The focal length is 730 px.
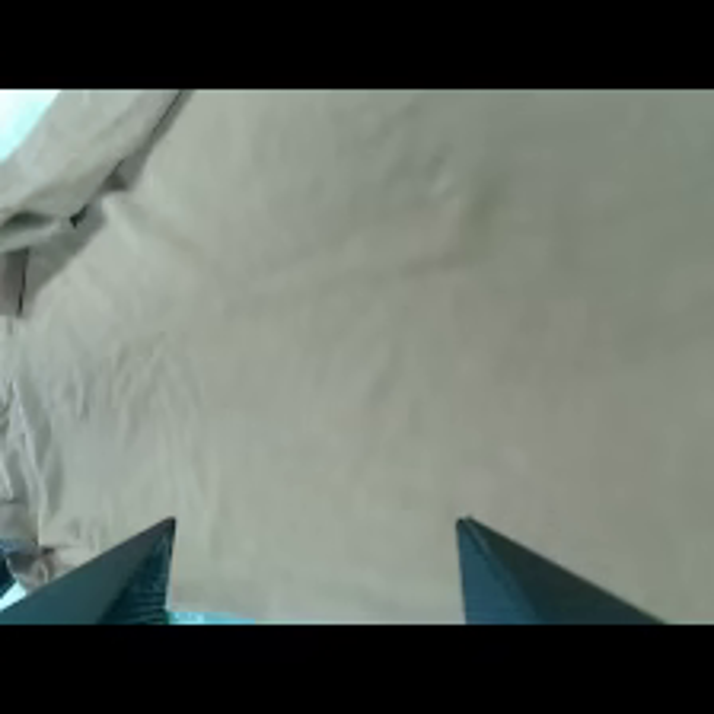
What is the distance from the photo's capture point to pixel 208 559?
1.457ft

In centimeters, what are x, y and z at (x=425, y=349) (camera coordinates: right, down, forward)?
(4.7, -2.0, 29.9)

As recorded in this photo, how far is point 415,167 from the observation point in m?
0.287

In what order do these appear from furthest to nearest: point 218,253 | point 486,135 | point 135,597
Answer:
point 218,253, point 486,135, point 135,597

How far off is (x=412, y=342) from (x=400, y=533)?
8.7cm

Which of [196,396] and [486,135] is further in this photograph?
[196,396]

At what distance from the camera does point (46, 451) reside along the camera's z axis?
0.603 metres

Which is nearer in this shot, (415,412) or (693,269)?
(693,269)

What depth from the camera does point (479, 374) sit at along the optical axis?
0.281 meters

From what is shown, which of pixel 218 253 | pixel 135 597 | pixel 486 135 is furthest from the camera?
pixel 218 253

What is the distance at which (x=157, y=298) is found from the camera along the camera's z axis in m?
0.446

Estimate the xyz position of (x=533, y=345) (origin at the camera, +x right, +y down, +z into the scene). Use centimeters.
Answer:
(8.0, -1.8, 26.2)

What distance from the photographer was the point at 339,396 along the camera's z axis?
1.120 ft

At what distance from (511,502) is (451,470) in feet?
0.096

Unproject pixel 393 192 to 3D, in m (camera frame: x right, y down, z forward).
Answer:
(0.034, -0.083, 0.298)

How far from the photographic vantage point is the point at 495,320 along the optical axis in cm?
27.2

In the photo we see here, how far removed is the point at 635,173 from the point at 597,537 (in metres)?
0.122

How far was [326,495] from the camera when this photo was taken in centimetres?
35.9

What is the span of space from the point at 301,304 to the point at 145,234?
0.146 m

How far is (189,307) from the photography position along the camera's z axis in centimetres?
42.3

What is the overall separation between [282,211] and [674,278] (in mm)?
185

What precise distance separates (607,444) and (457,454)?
0.063 meters

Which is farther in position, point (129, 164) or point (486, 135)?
point (129, 164)
